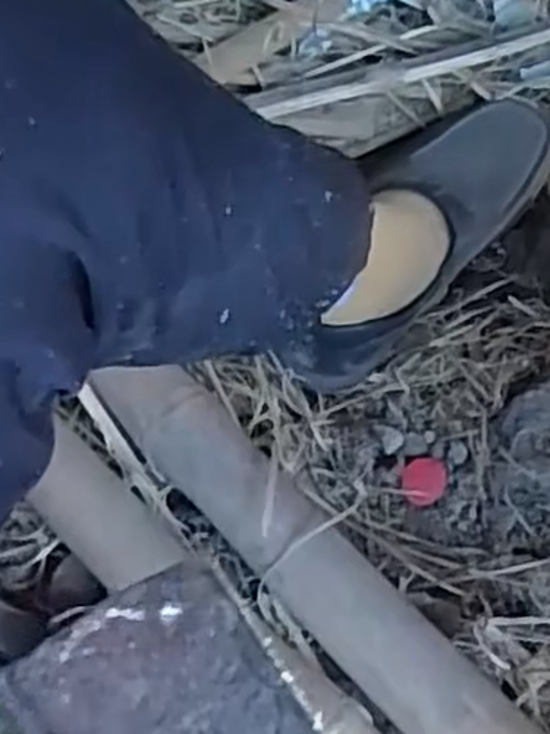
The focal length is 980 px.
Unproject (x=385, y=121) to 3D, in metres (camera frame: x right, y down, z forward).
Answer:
(0.086, -0.192, 0.746)

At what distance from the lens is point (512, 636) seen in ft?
1.853

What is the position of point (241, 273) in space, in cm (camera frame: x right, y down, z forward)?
(-1.2, -3.8, 39.5)

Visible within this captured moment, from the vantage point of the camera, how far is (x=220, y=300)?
39.1cm

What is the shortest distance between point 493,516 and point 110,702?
522 mm

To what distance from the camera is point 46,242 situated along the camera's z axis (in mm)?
250

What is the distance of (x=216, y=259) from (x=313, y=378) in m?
0.297

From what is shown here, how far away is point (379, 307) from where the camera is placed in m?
0.612

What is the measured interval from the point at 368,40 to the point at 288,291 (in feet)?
1.327

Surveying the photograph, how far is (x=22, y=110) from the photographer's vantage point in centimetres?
24.1

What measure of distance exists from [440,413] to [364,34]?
32.6 centimetres

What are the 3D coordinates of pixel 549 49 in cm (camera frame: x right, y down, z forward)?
(22.0, -25.6, 75.0)

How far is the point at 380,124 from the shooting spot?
0.744 m

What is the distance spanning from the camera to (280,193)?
0.406 metres

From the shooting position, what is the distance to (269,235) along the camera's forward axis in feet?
1.326

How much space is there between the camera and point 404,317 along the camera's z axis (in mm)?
635
